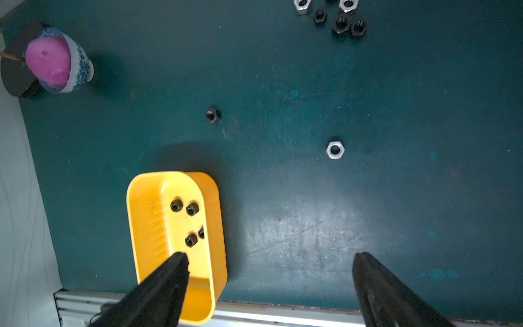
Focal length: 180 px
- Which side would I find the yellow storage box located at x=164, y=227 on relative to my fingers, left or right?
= left
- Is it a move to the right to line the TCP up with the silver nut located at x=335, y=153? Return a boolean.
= true
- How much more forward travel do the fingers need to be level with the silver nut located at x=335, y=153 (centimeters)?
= 19.8
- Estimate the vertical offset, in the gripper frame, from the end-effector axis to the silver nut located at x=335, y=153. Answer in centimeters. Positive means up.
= -3.0
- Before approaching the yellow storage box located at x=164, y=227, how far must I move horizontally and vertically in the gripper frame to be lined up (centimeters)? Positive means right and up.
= [-21.4, -20.4]
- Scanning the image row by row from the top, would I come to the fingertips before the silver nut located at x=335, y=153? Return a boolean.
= false
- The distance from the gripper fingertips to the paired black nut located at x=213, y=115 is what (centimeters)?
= 28.6
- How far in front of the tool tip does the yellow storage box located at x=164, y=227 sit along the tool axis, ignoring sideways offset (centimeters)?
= 22.5
